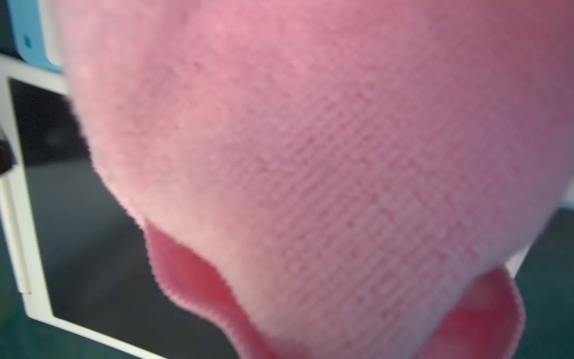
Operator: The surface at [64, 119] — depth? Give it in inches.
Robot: Roughly 5.1 in.
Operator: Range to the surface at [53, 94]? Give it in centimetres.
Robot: Roughly 12.8 cm.
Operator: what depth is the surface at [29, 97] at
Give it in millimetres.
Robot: Roughly 132 mm.
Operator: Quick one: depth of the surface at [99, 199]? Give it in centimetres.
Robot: Roughly 14.0 cm.
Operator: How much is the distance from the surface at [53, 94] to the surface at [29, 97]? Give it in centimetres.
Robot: Roughly 1.3 cm.
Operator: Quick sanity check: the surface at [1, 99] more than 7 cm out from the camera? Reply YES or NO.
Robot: YES.
